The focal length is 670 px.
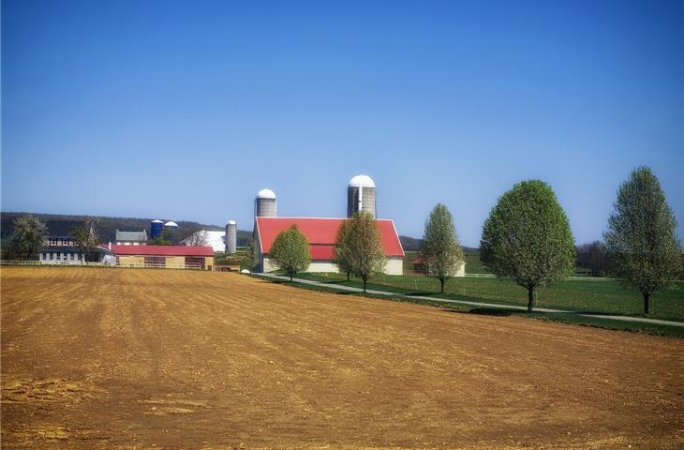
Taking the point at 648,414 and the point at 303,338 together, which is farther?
the point at 303,338

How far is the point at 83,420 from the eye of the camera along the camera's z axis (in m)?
13.0

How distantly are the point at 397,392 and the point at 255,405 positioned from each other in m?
3.51

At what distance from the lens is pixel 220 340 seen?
23.9m

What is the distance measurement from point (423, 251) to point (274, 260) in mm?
24558

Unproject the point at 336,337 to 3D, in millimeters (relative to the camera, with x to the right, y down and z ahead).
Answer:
(-194, 4258, 25281)

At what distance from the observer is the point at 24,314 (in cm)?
3086

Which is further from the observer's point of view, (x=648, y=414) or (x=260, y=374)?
(x=260, y=374)

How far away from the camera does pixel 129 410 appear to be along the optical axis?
13836mm

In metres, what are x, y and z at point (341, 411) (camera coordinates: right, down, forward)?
(-0.01, 3.92, 14.13)

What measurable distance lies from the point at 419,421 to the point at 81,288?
44131 millimetres

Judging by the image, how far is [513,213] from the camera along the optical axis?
37938 mm

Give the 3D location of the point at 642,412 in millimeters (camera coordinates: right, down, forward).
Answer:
(6489, 4059, 14484)

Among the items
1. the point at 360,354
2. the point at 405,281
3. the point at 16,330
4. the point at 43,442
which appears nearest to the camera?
the point at 43,442

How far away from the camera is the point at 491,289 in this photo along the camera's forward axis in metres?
62.7

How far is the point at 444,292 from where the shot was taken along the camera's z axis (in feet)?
178

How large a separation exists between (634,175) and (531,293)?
28.6 ft

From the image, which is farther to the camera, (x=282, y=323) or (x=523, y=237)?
(x=523, y=237)

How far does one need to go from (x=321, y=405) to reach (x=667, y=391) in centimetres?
882

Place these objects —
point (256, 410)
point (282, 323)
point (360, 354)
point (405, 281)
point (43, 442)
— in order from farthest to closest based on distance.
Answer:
point (405, 281) > point (282, 323) > point (360, 354) > point (256, 410) > point (43, 442)

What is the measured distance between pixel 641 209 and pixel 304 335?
21.9 m

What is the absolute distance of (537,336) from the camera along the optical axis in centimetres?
2736

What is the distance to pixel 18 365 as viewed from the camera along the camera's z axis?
18.2m
